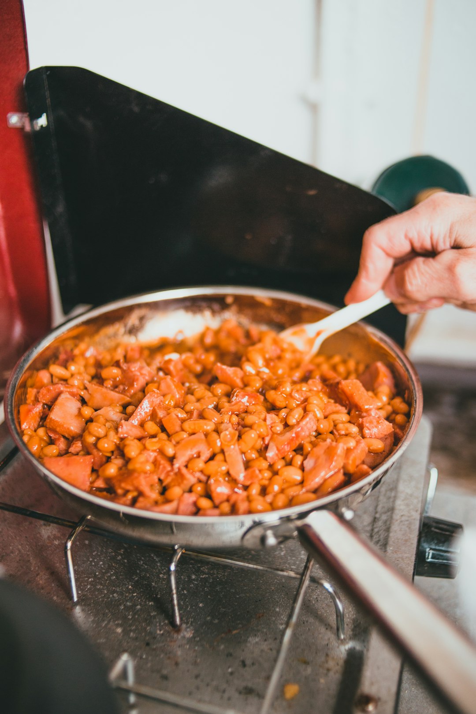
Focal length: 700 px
camera proximity the green object in background vs the white plastic spoon: the white plastic spoon
true distance the black stove knob at (438, 548) to the white plastic spoon at (332, 324): 17.8 centimeters
est. length of the black stove knob: 3.8 centimeters
the chopped sausage piece at (290, 437) actual length: 3.9 centimeters
